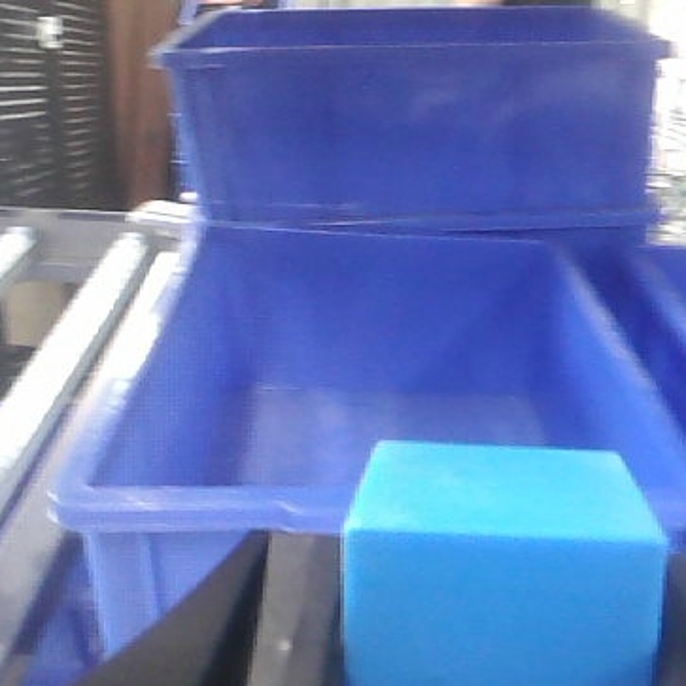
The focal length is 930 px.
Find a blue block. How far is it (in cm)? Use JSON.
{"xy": [503, 603], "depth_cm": 10.1}
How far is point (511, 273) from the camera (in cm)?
92.8
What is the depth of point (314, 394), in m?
0.944
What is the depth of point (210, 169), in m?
0.879
